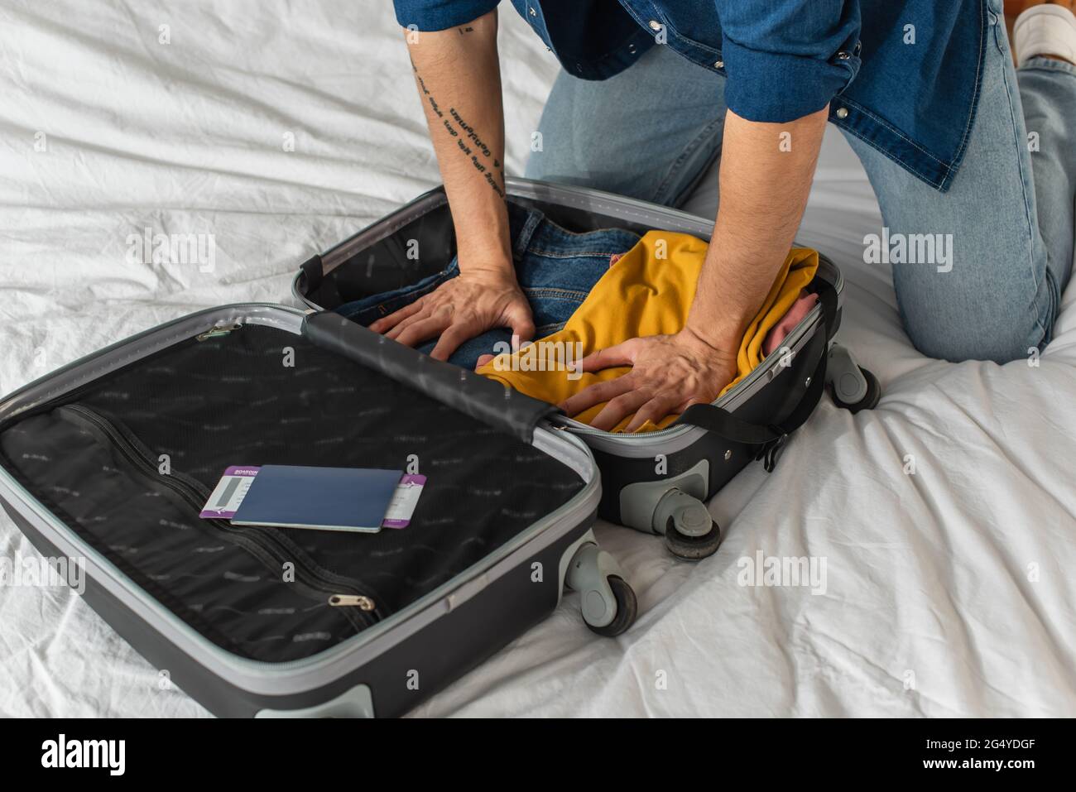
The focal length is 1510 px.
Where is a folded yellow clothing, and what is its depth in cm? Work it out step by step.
Position in the image: (646, 312)
Opposite edges: (481, 373), (814, 251)
Size in the image = sqrt((814 - 481)^2 + (373 - 251)^2) = 355 px
Real size: about 32.8 cm
Distance = focal length * real size / size in the image = 1510 * 32.8 / 355 = 139.5 cm
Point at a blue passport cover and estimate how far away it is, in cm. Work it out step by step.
Position in the image: (318, 497)
Opposite edges: (240, 504), (395, 491)
Size in the image = sqrt((395 - 240)^2 + (504 - 491)^2) = 156 px
Real size: about 11.9 cm
Distance = focal length * real size / size in the image = 1510 * 11.9 / 156 = 115.2 cm
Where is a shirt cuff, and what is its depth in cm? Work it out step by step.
Position in the image: (782, 82)
Opposite edges: (725, 83), (854, 76)
Size in the image = sqrt((854 - 725)^2 + (83 - 76)^2) = 129 px
Real size: about 10.3 cm
Distance = focal length * real size / size in the image = 1510 * 10.3 / 129 = 120.6 cm
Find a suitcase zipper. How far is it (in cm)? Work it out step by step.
Position in the image: (236, 531)
Opposite edges: (65, 405), (373, 622)
Size in the image = sqrt((373 - 65)^2 + (622 - 405)^2) = 377 px
Real size: about 27.8 cm
Distance = focal length * real size / size in the image = 1510 * 27.8 / 377 = 111.3 cm
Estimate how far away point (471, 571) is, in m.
1.074
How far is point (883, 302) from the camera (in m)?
1.578
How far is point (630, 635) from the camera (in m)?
1.151
